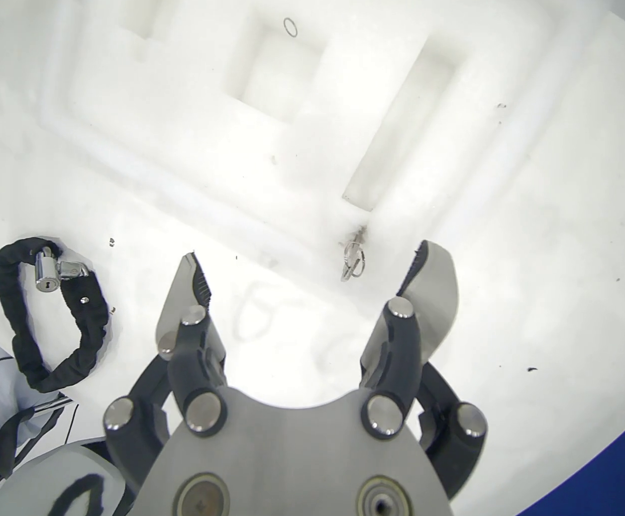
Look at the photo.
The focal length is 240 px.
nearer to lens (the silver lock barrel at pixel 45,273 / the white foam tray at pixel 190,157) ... white foam tray
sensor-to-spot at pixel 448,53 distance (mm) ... 124
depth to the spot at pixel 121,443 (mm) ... 63
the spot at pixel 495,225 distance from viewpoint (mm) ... 172
